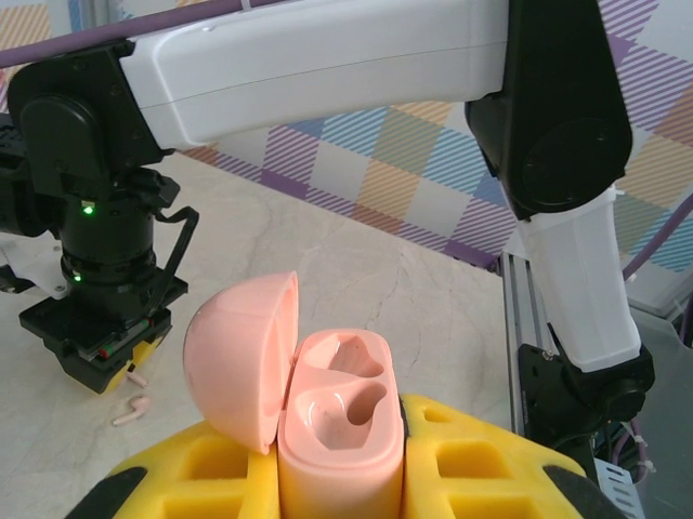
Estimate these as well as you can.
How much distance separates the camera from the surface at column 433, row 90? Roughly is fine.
0.21 m
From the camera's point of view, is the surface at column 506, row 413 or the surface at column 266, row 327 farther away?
the surface at column 506, row 413
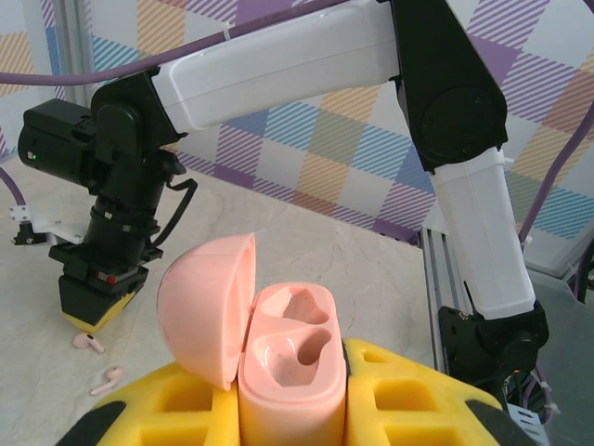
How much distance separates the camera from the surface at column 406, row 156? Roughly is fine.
0.66 m
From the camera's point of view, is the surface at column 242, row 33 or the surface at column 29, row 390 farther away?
the surface at column 29, row 390
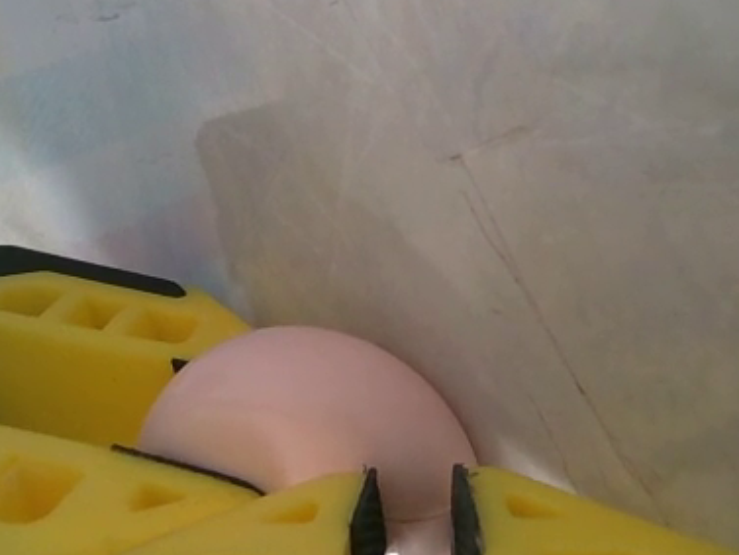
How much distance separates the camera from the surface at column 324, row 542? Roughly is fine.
0.07 m
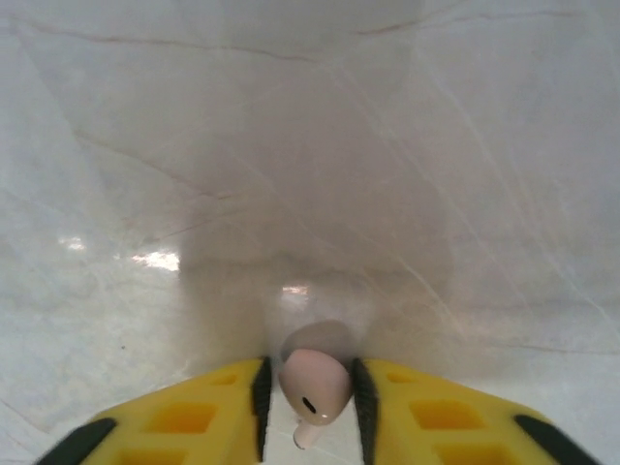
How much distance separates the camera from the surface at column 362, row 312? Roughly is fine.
0.08 m
